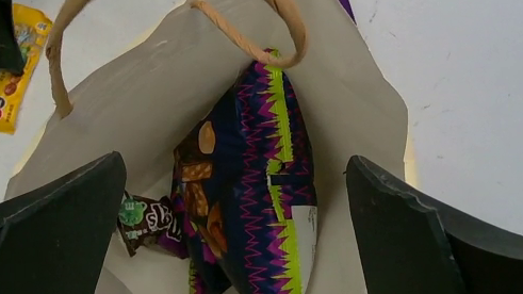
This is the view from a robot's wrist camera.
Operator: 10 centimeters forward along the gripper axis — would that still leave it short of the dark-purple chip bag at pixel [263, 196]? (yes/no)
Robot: No.
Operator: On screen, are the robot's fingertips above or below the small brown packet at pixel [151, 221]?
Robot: The robot's fingertips appear above the small brown packet at pixel [151, 221] in the picture.
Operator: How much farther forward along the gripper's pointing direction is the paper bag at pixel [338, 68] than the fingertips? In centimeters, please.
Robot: I'd say 6.9 centimeters.
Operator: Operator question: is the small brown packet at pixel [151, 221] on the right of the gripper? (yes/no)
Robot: No.
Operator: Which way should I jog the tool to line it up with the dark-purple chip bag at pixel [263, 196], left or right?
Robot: That's right.
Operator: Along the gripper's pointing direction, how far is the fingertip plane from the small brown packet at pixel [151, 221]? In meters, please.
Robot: 0.078 meters forward.
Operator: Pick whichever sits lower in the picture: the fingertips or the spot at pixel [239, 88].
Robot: The fingertips are lower in the picture.
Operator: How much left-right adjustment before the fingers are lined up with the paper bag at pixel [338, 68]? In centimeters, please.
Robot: From here, 4.8 centimeters to the right.
